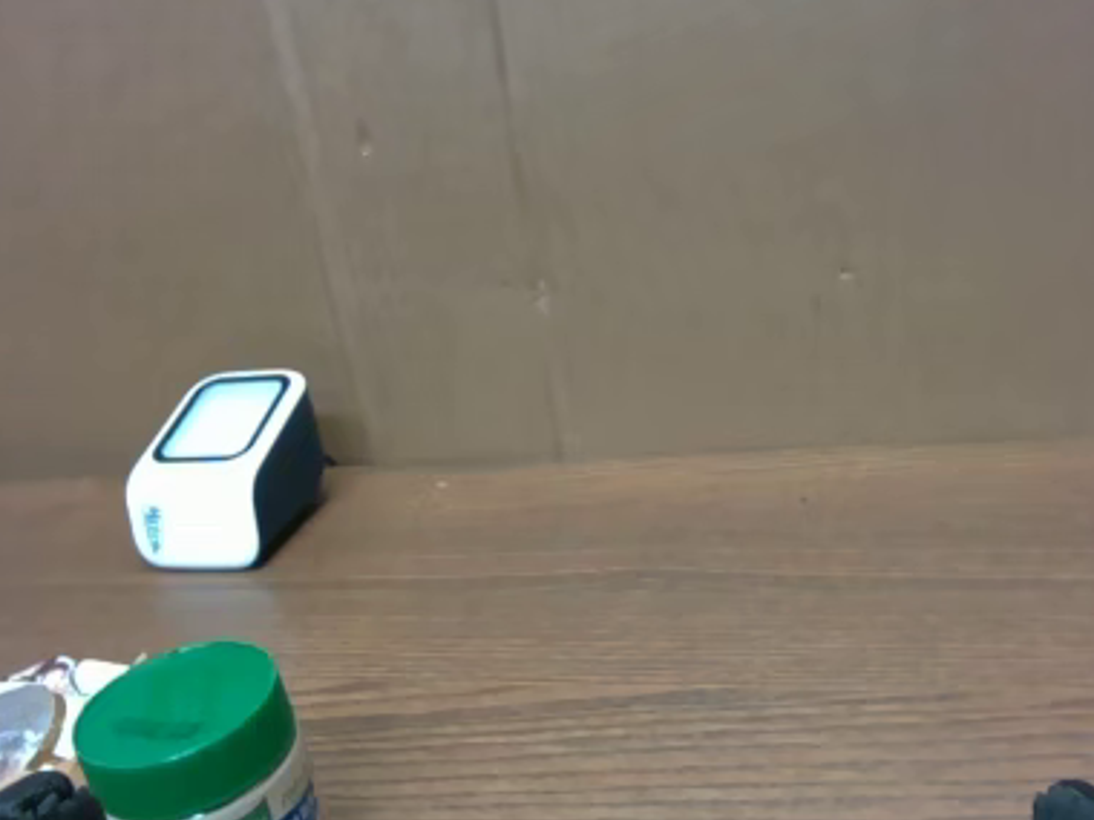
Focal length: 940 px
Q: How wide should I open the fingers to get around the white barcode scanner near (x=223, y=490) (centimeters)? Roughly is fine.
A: Maybe 11 centimeters.
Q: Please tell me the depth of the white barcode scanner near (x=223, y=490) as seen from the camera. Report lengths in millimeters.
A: 556 millimeters from the camera.
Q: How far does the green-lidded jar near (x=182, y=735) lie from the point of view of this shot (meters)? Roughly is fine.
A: About 0.29 meters.
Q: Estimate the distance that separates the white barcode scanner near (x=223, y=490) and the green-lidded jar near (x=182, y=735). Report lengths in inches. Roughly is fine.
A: Straight line: 11 inches.
